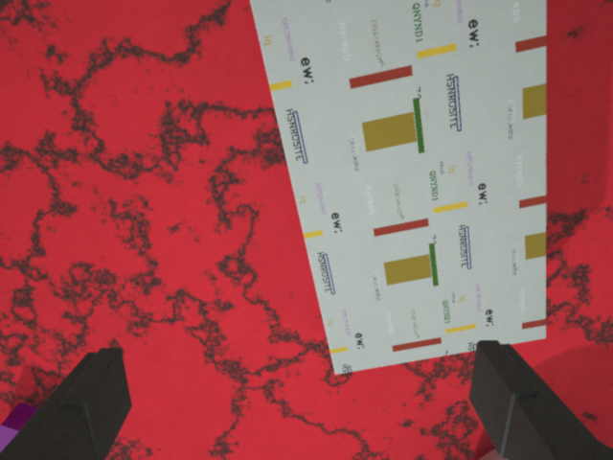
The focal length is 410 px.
Looking through the camera, the box seen at (415, 168) is about 7.9 in away.
Looking through the camera, the surface at (170, 35) is about 8.5 in away.
Looking through the camera, the surface at (4, 264) is about 10.3 in away.
Looking through the camera, the surface at (559, 156) is about 9.4 in away.
Looking through the camera, the surface at (216, 105) is about 9.0 in away.
Looking through the camera, the surface at (156, 196) is about 9.7 in away.
